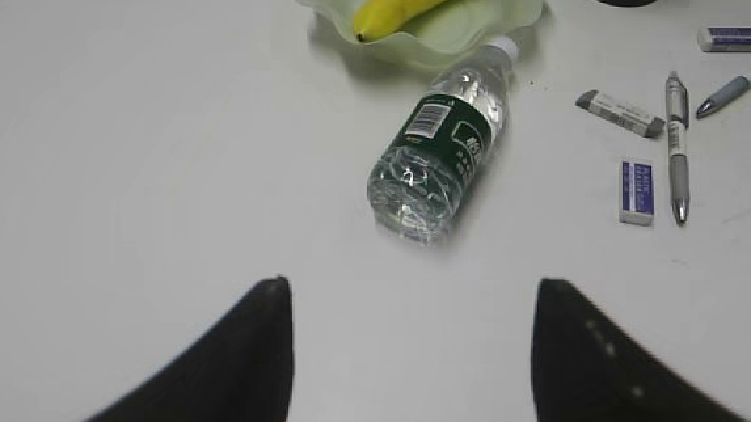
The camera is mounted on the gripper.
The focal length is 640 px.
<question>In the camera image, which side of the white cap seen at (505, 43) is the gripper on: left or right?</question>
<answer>left</answer>
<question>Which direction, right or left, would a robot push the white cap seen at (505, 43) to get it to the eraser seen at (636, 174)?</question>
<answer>right</answer>
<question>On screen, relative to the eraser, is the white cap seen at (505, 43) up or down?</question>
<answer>up</answer>
